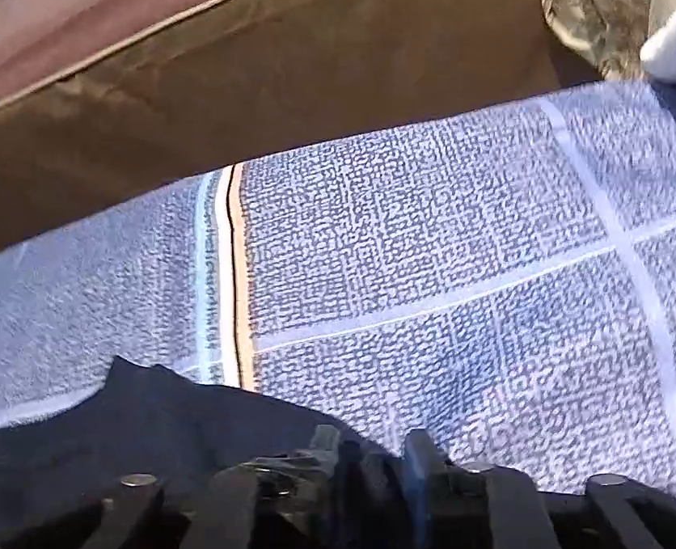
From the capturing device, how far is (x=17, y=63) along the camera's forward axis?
2.109ft

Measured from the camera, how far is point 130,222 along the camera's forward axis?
297 mm

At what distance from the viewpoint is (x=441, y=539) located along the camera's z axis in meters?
0.086

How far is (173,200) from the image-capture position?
0.296 m

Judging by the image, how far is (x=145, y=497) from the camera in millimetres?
80

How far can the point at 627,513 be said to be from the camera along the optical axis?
0.233 ft

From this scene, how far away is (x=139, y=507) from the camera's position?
0.078 m

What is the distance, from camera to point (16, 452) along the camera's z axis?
20.5 cm

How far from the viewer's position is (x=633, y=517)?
70 mm
